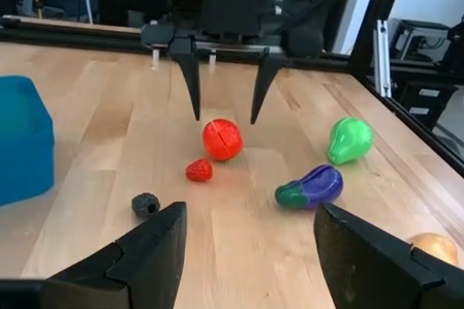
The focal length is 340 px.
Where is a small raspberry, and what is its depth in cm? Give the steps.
Position in the image: (198, 170)
Opposite edges: (185, 170), (212, 170)
Size in the image = 212 - 185 = 27 px
Physical size ≈ 2.7 cm
Distance from the camera = focal length × physical size / size in the image = 340 × 2.7 / 27 = 34.0 cm
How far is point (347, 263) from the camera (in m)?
0.080
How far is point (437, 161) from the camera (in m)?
0.439
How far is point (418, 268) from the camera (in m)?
0.063
